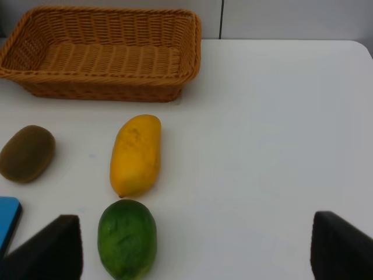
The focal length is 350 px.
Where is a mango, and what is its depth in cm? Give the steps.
Position in the image: (136, 154)
Edges: (111, 155), (160, 156)
Span in the image = sqrt((160 - 111)**2 + (156 - 155)**2) = 49 px
Actual span ~ 5.8 cm
Depth = focal length * actual span / span in the image = 350 * 5.8 / 49 = 41.4 cm
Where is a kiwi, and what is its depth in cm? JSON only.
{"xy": [27, 153], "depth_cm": 42.8}
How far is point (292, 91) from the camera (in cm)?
54.5
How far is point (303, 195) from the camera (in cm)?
42.8
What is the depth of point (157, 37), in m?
0.600
